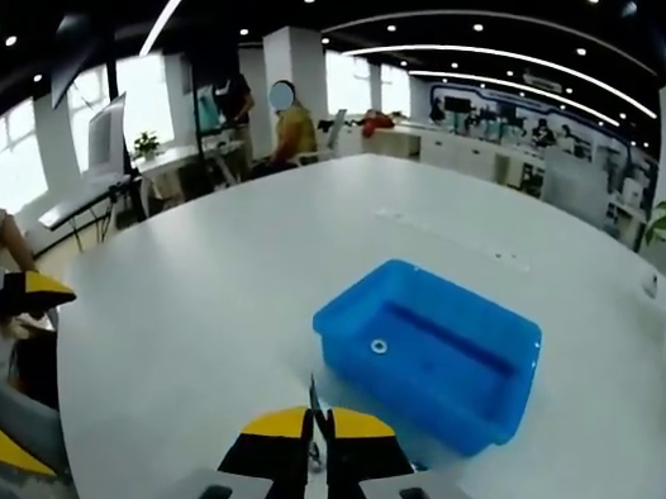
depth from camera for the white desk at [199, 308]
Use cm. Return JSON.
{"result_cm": 28.0}
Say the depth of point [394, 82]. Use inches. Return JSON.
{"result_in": 208.3}
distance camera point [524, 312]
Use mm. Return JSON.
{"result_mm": 263}
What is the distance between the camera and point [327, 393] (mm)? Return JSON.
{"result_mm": 192}
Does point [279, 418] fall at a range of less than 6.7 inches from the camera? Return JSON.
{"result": true}
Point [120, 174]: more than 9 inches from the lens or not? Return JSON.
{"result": true}
